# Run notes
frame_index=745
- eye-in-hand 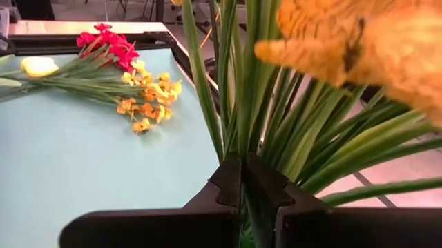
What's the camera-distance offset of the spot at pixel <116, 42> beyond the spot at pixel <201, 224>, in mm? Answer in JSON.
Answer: {"answer_mm": 355}
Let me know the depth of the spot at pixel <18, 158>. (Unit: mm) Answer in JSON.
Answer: {"answer_mm": 254}
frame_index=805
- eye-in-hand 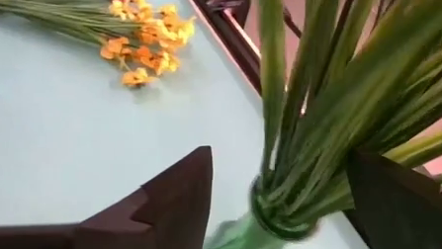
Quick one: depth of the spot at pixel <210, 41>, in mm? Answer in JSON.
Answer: {"answer_mm": 418}
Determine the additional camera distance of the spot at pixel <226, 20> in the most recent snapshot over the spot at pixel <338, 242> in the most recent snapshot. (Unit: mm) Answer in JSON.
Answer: {"answer_mm": 159}
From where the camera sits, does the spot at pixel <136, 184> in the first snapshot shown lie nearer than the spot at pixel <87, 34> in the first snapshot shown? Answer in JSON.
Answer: {"answer": true}
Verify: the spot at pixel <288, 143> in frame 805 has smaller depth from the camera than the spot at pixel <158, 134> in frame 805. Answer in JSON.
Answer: {"answer": true}
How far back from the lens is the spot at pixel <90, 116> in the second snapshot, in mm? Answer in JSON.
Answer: {"answer_mm": 307}
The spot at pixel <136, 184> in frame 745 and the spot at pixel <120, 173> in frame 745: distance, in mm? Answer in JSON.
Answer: {"answer_mm": 25}
